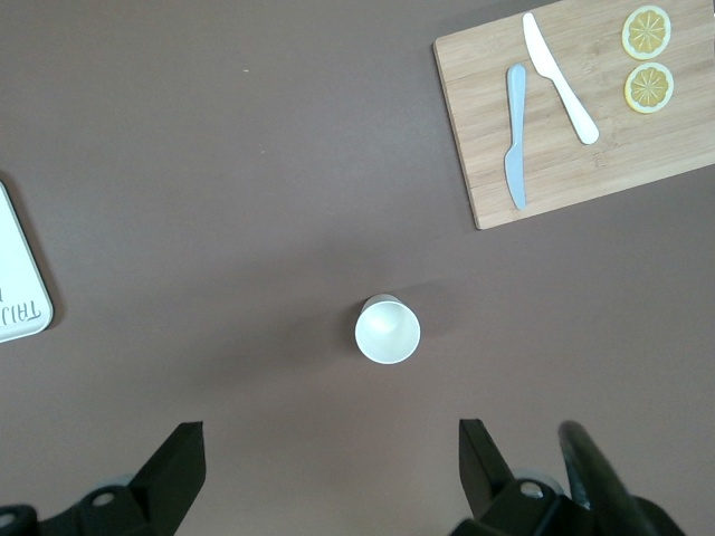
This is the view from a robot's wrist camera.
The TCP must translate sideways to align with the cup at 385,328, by 5 cm to the right.
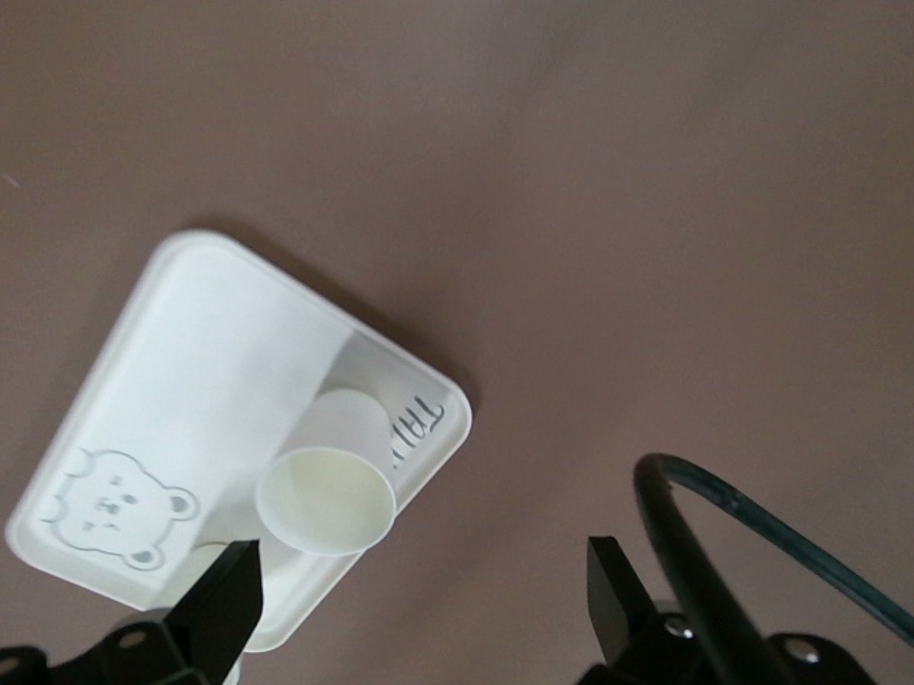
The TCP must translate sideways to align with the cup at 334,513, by 6 cm to the left.
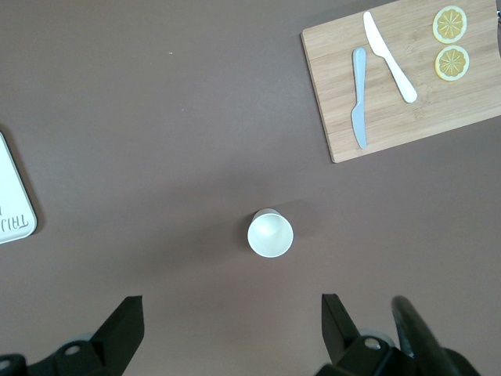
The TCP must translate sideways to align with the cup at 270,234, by 5 cm to the right.
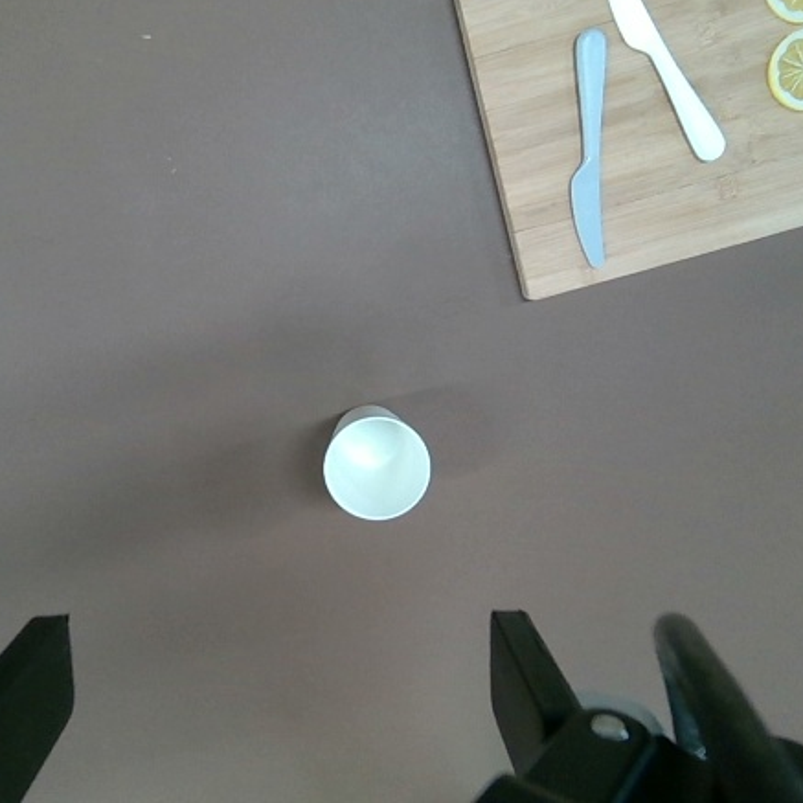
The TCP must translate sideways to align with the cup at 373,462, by 5 cm to the right.
